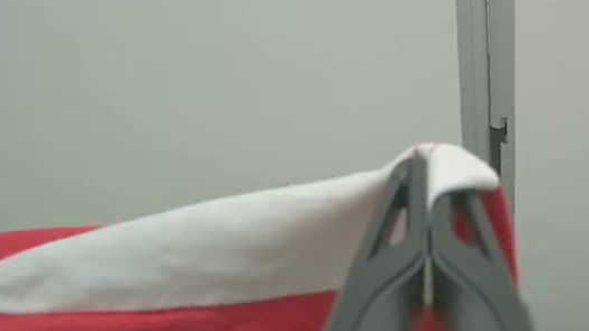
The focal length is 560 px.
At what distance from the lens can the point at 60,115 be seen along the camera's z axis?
0.98 meters

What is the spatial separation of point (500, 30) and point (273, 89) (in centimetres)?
31.5

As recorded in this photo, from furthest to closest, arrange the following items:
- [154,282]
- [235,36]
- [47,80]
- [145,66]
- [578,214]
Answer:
[47,80] > [145,66] > [235,36] > [578,214] > [154,282]

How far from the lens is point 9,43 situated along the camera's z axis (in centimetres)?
97.3

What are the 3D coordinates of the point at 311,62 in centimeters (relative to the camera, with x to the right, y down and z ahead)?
(2.3, -13.6, 72.8)

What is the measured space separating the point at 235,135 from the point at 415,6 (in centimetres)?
32.7

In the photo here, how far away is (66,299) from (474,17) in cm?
55.7

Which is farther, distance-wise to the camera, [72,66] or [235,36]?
[72,66]

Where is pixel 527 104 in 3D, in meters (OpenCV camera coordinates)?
(0.273, -0.073, 0.612)

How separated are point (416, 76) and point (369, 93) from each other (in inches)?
2.69

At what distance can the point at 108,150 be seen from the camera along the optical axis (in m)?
0.96

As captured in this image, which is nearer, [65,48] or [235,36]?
[235,36]

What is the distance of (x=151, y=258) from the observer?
0.491ft

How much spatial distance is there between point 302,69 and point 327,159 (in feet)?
0.42

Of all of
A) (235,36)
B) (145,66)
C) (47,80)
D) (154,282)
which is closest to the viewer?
(154,282)

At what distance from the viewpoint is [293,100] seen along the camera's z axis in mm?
761

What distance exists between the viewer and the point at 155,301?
15.2 cm

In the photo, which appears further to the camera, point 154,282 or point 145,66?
point 145,66

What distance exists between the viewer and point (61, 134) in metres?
0.99

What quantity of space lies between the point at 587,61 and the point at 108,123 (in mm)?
711

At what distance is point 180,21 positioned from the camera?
0.80 meters

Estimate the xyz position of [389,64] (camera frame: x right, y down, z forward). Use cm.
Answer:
(11.6, -12.7, 67.7)

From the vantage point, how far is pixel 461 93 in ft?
2.12
